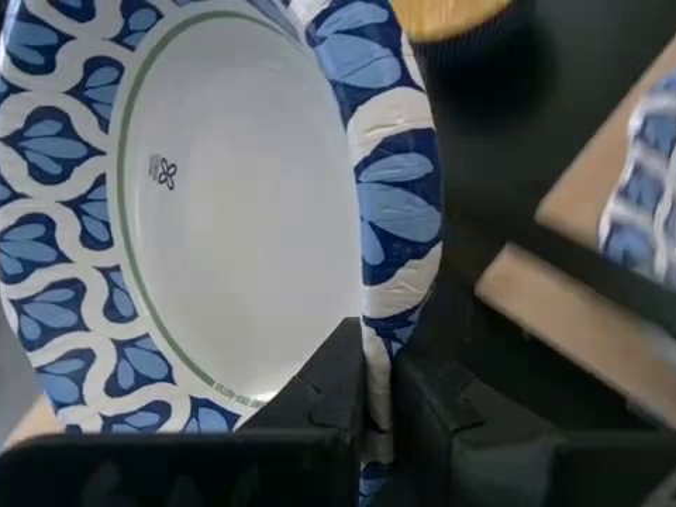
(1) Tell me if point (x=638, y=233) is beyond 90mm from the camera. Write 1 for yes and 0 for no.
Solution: 1
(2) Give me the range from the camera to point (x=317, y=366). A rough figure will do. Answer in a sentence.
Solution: The camera is 78mm from point (x=317, y=366).
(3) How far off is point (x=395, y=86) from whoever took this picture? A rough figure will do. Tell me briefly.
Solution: Roughly 77mm from the viewpoint.
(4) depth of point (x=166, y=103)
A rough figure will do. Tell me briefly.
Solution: Around 164mm.
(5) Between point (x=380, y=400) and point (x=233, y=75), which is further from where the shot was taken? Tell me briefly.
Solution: Point (x=233, y=75), by depth.
